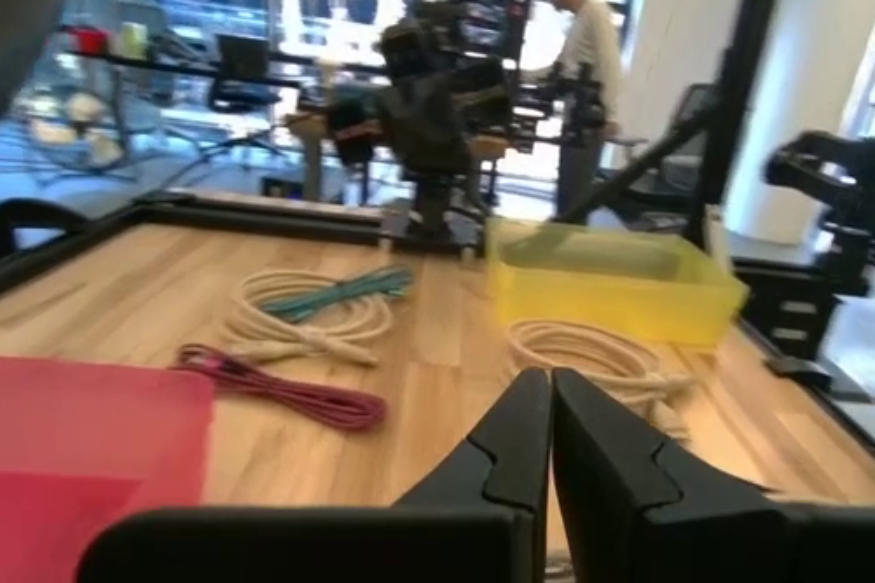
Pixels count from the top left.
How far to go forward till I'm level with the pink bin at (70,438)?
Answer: Approx. 16.4 centimeters.
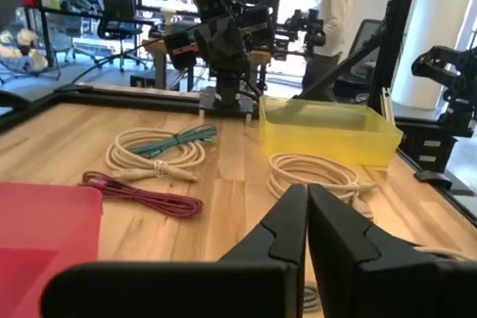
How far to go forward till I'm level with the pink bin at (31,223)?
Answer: Approx. 15.7 centimeters.
